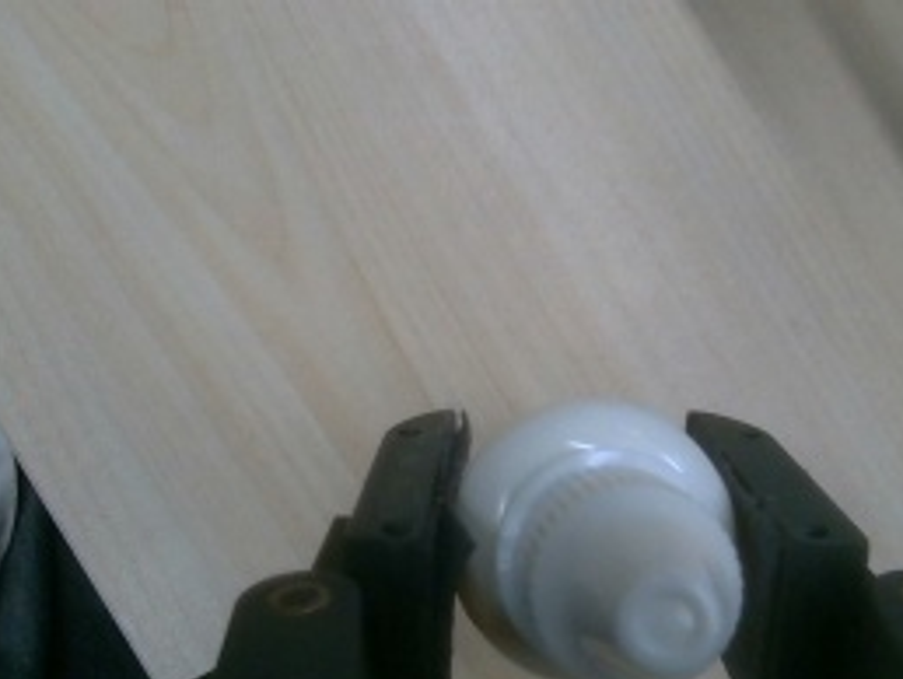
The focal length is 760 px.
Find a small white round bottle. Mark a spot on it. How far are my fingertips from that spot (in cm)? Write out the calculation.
Where the fingertips would meet: at (559, 464), depth ≈ 11.2 cm
Small white round bottle: at (596, 540), depth ≈ 7.2 cm
Ahead = object depth − fingertip depth = 7.2 − 11.2 = -4.0 cm
Right of the fingertips ≈ 0.0 cm
Down from the fingertips ≈ 0.5 cm
Straight-line distance = √(ahead² + right² + down²) = √((-4.0)² + 0.0² + 0.5²) = 4.0 cm
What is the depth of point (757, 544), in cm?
7.9
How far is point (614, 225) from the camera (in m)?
0.15
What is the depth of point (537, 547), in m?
0.08
